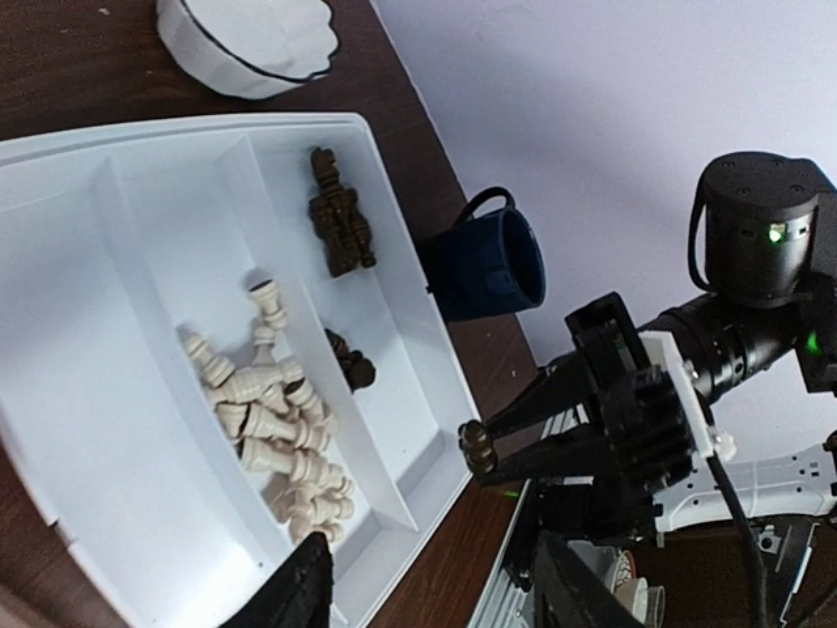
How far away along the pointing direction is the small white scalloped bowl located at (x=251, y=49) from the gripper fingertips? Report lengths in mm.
roughly 245 mm
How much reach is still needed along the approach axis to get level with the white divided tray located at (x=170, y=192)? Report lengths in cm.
roughly 14.4 cm
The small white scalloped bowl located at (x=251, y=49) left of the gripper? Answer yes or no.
yes
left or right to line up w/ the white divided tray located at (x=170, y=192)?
left
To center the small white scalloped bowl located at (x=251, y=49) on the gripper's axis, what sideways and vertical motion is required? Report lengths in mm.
left 129 mm / up 161 mm
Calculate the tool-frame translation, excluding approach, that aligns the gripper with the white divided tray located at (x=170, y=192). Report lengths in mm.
left 139 mm / up 69 mm
